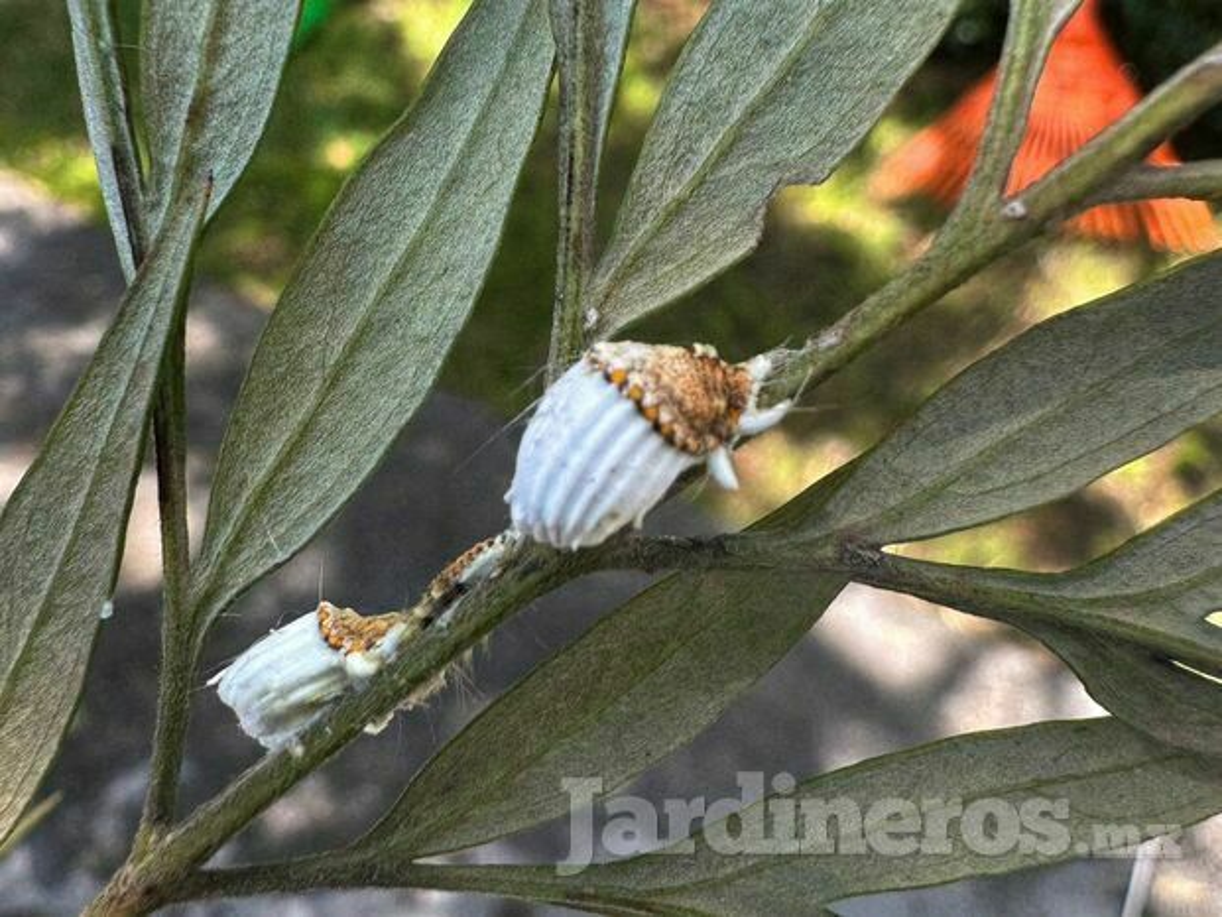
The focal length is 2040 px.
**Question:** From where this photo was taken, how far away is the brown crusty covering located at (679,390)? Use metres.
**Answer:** 0.066m

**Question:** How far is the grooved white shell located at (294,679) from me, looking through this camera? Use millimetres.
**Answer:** 75mm

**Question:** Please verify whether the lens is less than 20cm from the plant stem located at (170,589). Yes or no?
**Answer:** Yes

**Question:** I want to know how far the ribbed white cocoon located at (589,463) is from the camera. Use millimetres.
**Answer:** 65mm

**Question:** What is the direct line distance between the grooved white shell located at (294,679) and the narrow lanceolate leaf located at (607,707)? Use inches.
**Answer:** 0.5in

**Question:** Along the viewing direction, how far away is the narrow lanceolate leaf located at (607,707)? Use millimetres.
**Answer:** 81mm

